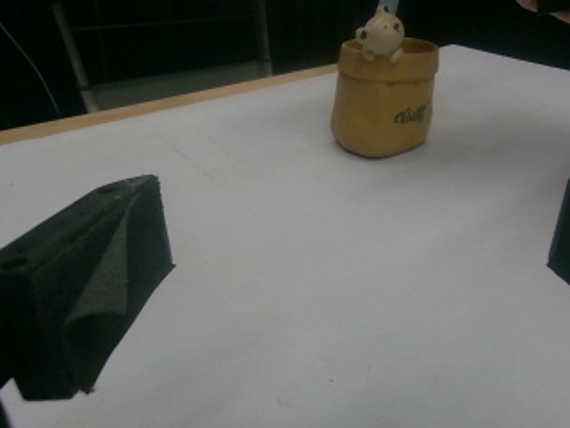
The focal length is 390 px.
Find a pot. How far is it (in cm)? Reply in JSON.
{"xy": [385, 98], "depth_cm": 27.7}
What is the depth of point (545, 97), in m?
0.436
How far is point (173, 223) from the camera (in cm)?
22.9
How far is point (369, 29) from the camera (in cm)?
24.9
